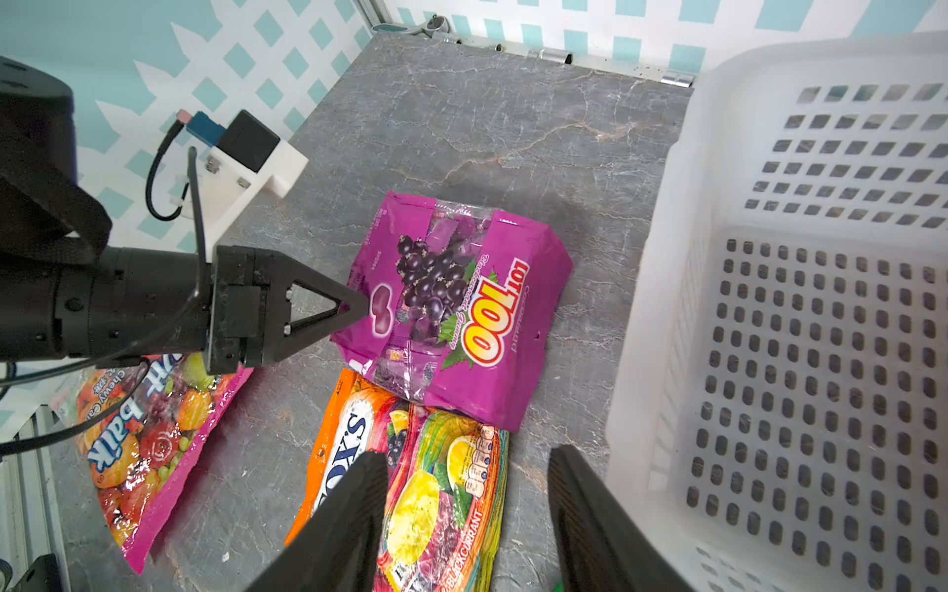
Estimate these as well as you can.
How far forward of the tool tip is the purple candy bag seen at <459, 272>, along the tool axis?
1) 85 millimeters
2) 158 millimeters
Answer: 2) 158 millimeters
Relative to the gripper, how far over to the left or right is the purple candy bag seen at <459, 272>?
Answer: 7 millimeters to the left
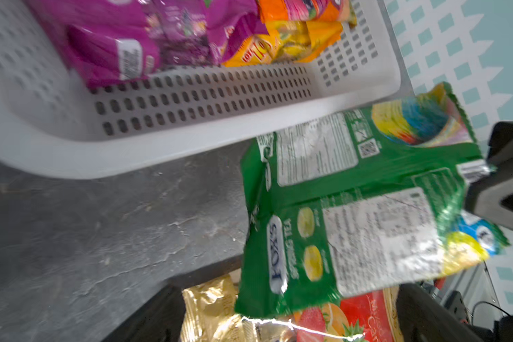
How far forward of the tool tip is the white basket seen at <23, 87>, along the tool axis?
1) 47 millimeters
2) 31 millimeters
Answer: 1) 47 millimeters
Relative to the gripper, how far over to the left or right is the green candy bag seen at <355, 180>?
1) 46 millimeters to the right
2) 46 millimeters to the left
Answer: 1) 46 millimeters to the right
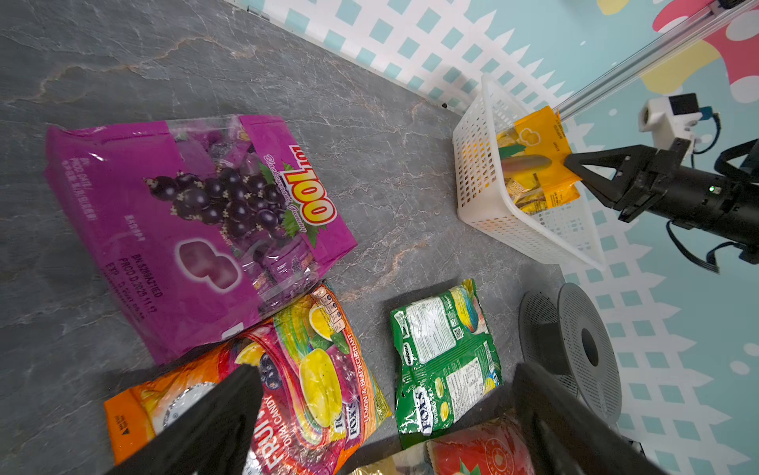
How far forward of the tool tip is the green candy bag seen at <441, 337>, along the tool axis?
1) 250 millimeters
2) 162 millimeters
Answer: 2) 162 millimeters
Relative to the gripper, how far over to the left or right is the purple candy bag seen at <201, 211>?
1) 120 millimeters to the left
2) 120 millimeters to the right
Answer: 1) 120 millimeters to the left
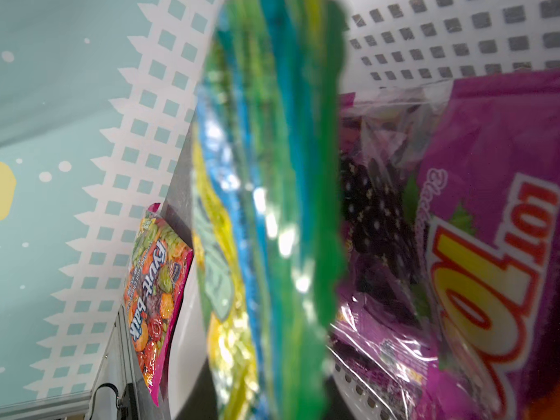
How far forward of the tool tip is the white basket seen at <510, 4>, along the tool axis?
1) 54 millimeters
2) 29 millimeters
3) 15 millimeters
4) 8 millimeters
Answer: 1) 54 millimeters
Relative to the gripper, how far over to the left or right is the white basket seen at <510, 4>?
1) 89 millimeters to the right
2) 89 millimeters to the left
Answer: 1) 89 millimeters to the right
